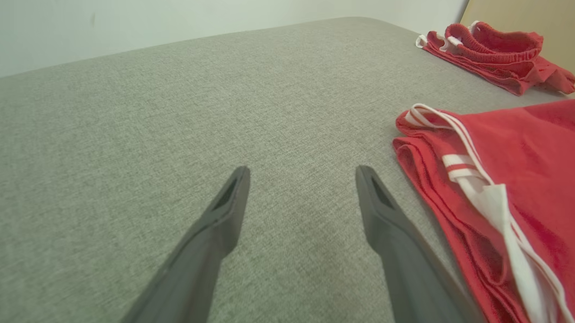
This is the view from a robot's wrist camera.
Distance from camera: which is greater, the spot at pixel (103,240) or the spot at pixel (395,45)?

The spot at pixel (395,45)

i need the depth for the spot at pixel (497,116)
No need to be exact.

190 mm

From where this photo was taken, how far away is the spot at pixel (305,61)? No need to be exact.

270 mm

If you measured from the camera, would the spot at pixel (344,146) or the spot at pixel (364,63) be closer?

The spot at pixel (344,146)

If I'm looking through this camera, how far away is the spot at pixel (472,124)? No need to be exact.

178 mm

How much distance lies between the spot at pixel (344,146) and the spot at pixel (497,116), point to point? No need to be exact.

123 mm

